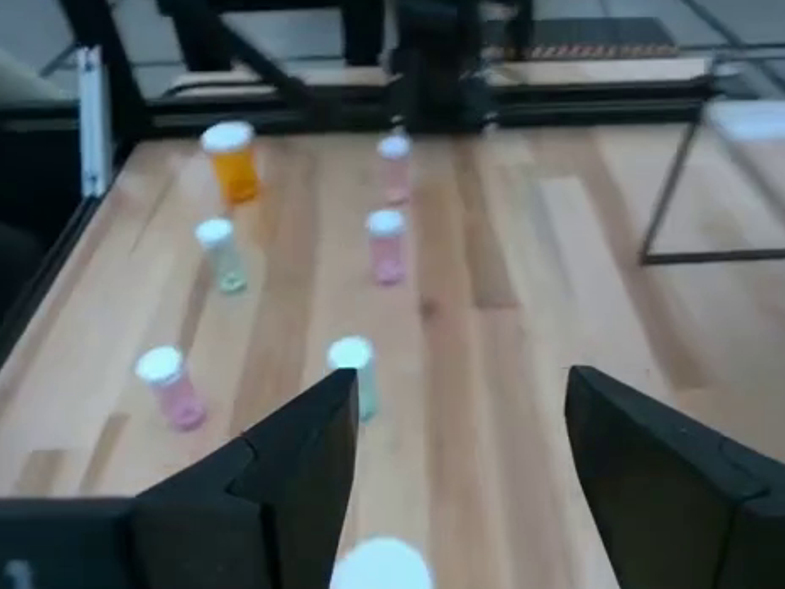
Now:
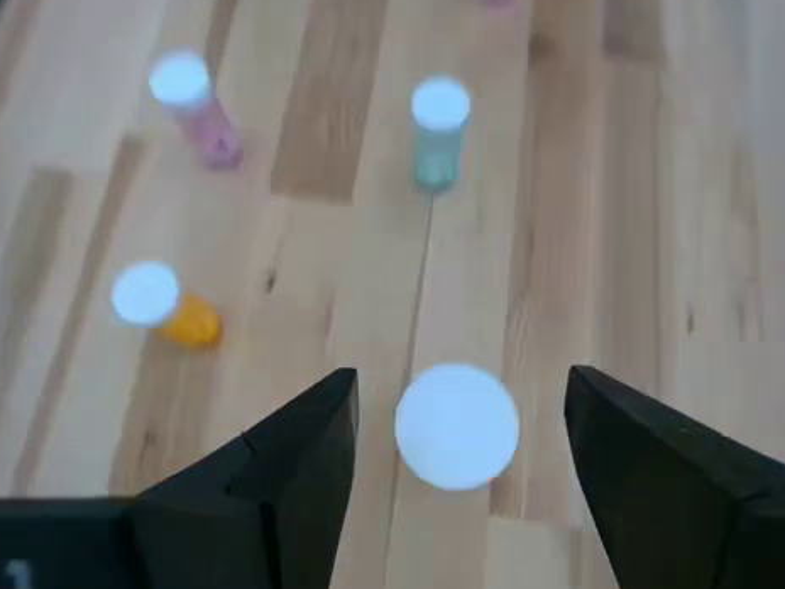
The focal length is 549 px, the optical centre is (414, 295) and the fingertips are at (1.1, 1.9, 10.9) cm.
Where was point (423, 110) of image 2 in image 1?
[338, 358]
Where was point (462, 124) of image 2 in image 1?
[370, 366]
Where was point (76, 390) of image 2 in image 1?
out of view
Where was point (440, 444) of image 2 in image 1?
out of view
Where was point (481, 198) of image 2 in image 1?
[396, 421]
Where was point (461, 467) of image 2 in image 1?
out of view
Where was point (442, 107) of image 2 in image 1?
[353, 354]
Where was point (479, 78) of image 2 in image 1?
[385, 335]
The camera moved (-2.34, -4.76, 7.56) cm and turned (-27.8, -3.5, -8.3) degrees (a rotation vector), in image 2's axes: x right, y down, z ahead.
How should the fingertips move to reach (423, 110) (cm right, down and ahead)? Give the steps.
In image 1: (338, 358)
Lens distortion: small
With the camera's turn undone = (338, 358) rotated by (27.8, 3.5, 8.3) degrees = (380, 73)
Parallax in x = 380 - 423 = -43 px
Pixels from centre = 380 - 414 = -34 px
Depth = (focal length · move right - pixels from centre · move ahead) / parallax = (549 · (-2.34) - (-34) · 7.56) / (-43) = (-1284.66 - (-257.04)) / (-43) = -1027.62 / (-43) = 23.9 cm
Right of the camera = (x - centre x) · depth / focal length = (423 - 414) · 23.9 / 549 = 0.4 cm
Down from the camera = (y - centre y) · depth / focal length = (110 - 295) · 23.9 / 549 = -8.1 cm
From the fingertips = (right, down, depth) - fingertips = (0.4, -8.1, 23.9) - (1.1, 1.9, 10.9) = (-0.7, -10.0, 13.0) cm
Would the fingertips close on that exact spot? no
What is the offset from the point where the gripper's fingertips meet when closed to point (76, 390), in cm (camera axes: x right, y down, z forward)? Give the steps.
In image 1: out of view, so can't triangulate
Depth ≈ 26.4 cm
Right of the camera = (x - centre x) · depth / focal length = (76 - 414) · 26.4 / 549 = -16.3 cm
Down from the camera = (y - centre y) · depth / focal length = (390 - 295) · 26.4 / 549 = 4.6 cm
From the fingertips = (right, down, depth) - fingertips = (-16.3, 4.6, 26.4) - (1.1, 1.9, 10.9) = (-17.4, 2.7, 15.5) cm
Would the fingertips close on that exact spot? no
